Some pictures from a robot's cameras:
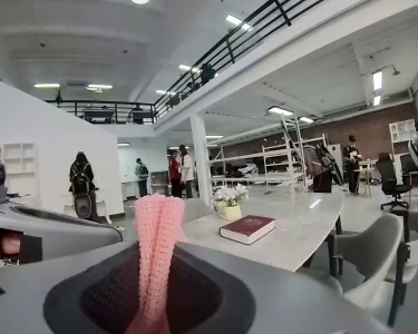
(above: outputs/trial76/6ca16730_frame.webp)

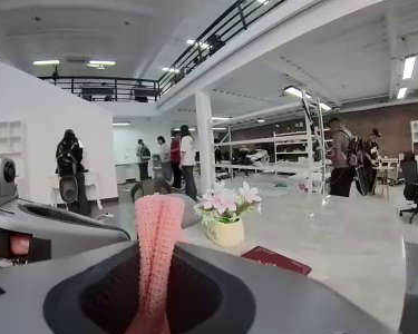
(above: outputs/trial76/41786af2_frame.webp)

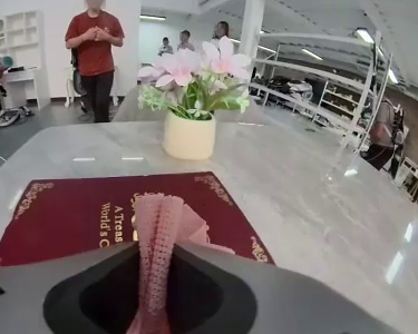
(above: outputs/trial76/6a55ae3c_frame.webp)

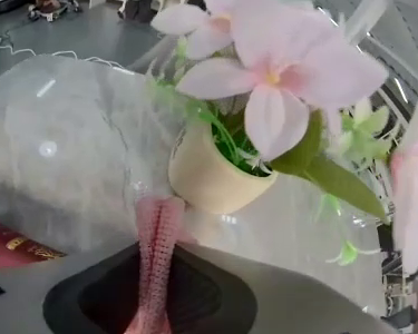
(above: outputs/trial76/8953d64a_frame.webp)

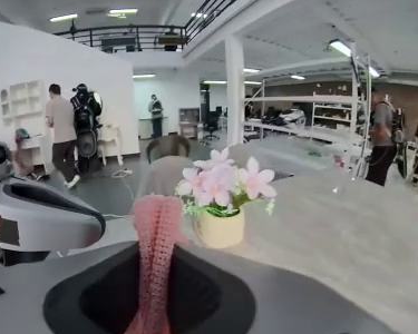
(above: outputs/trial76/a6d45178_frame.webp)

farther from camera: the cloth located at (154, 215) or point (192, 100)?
Point (192, 100).

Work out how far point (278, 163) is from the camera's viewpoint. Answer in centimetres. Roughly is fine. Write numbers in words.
Two hundred fifty-eight centimetres.

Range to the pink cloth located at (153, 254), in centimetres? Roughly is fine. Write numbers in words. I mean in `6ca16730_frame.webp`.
Eight centimetres.

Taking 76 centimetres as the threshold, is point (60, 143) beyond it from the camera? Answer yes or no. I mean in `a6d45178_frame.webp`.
Yes.

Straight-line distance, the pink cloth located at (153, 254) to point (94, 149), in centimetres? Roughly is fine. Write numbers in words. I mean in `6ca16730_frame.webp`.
Four hundred twelve centimetres.

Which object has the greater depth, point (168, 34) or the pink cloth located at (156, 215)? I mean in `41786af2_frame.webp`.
Point (168, 34).

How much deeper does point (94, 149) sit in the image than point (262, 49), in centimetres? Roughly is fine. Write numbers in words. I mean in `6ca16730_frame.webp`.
Seventy-six centimetres.

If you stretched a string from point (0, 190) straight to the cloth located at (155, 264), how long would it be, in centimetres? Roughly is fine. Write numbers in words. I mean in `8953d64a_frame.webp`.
Seventeen centimetres.

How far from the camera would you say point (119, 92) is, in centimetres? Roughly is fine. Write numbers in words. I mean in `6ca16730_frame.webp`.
Five hundred eighty-six centimetres.

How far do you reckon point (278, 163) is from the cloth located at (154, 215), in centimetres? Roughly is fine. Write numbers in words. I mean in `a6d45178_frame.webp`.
Two hundred seventy-one centimetres.

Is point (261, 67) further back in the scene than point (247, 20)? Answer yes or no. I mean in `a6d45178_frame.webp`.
Yes.

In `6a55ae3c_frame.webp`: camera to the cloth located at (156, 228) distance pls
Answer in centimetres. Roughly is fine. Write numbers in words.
Nine centimetres.

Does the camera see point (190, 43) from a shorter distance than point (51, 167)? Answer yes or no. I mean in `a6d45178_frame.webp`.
No.

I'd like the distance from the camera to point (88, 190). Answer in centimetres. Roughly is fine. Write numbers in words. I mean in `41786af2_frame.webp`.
Two hundred seventy-five centimetres.

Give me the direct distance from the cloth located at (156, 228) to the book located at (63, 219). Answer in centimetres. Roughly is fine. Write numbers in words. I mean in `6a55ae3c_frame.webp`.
Nine centimetres.

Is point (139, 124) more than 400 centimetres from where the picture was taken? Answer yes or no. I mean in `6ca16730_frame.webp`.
Yes.

